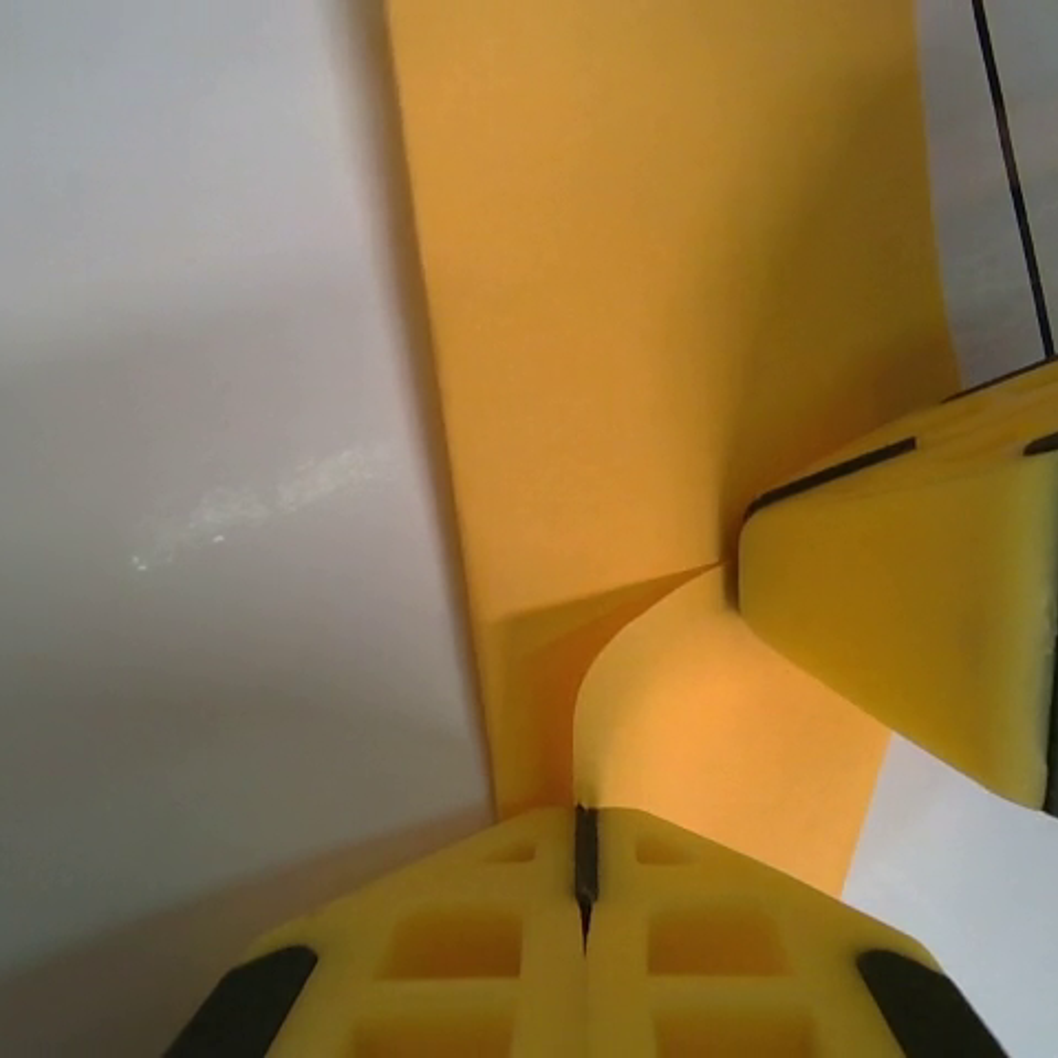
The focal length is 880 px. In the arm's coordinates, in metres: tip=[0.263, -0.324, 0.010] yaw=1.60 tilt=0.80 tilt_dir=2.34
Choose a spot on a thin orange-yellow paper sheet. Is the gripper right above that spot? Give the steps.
Thin orange-yellow paper sheet: pixel (673, 199)
Spot straight below the gripper: (568, 844)
Offset right in the image ≈ 0.014 m
Offset up in the image ≈ 0.076 m
Image right, in the arm's axes = (cos(yaw), sin(yaw)) = (cos(1.60), sin(1.60)) = (-0.029, 1.000)
Image up, in the arm's axes = (-sin(yaw), cos(yaw)) = (-1.000, -0.029)
Move = offset right × image right + offset up × image up = 0.014 × (-0.029, 1.000) + 0.076 × (-1.000, -0.029) = (-0.076, 0.012) m
Goal = tip + move = (0.263, -0.324) + (-0.076, 0.012) = (0.187, -0.312) m
Distance to move = √((-0.076)² + 0.012²) = 0.077 m
Lined up (within 0.02 m)? 0.077 ≥ 0.02, so no
